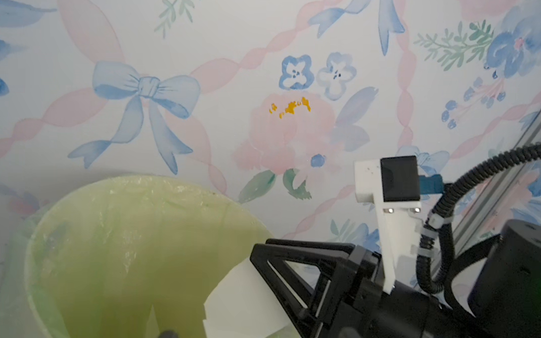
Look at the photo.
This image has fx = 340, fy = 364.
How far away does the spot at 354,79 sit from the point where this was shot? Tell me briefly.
The spot at 354,79 is at a depth of 22.5 in.
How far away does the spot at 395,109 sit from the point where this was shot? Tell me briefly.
The spot at 395,109 is at a depth of 24.8 in.
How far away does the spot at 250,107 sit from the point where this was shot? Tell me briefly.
The spot at 250,107 is at a depth of 21.2 in.
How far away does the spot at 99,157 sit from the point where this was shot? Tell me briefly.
The spot at 99,157 is at a depth of 19.5 in.
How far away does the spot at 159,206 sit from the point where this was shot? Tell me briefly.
The spot at 159,206 is at a depth of 17.0 in.
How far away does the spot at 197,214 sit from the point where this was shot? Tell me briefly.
The spot at 197,214 is at a depth of 17.8 in.
